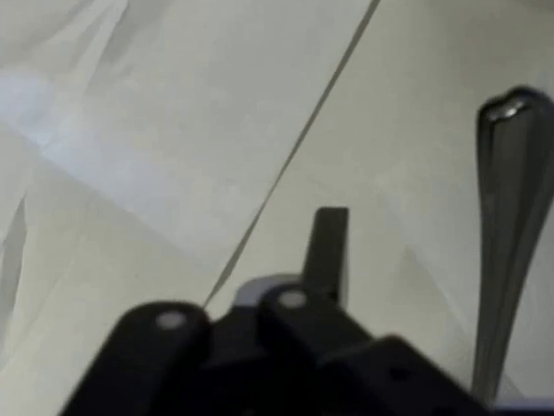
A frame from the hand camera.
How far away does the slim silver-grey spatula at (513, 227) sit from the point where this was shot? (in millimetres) 152
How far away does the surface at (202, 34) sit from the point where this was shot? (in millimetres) 260
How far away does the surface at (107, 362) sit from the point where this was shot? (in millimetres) 108
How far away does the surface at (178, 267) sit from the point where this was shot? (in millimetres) 274
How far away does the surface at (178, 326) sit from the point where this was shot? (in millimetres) 114
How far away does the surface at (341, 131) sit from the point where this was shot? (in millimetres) 246
